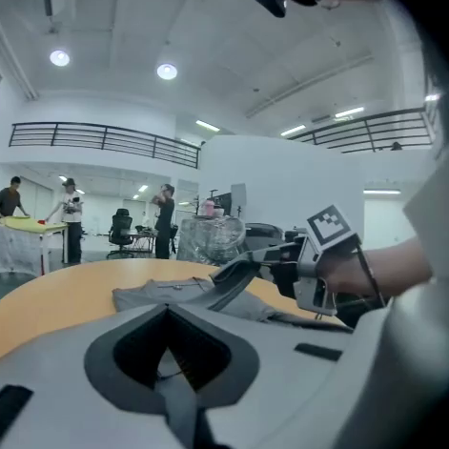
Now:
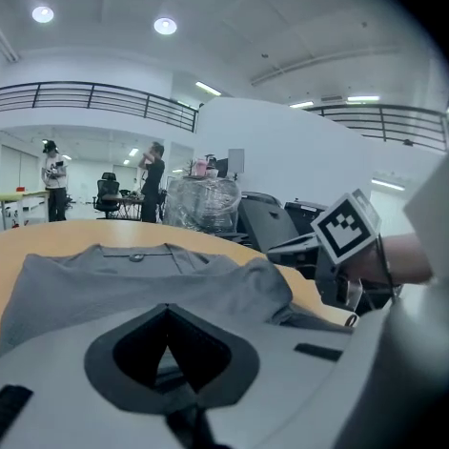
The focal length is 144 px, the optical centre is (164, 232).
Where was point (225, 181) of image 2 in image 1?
[231, 219]
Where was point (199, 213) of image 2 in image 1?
[210, 247]
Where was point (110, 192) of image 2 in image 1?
[124, 227]
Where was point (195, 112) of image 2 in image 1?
[198, 150]
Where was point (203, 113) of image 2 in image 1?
[205, 151]
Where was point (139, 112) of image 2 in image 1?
[148, 153]
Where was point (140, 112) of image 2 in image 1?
[149, 153]
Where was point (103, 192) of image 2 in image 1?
[118, 227]
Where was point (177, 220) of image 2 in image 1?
[191, 254]
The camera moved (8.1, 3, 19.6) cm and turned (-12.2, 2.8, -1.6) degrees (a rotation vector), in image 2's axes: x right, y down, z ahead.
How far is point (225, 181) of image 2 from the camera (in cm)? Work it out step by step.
Match in image 1: (231, 219)
Lens distortion: too large to triangulate
Depth by eye ≈ 106.3 cm
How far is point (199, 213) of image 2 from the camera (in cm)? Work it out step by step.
Match in image 1: (210, 247)
Lens distortion: small
Corrected for the turn = (210, 247) rotated by (12.2, -2.8, 1.6) degrees = (202, 217)
Disparity in y = 217 - 213 = 4 px, too small to triangulate
Depth by eye ≈ 111.7 cm
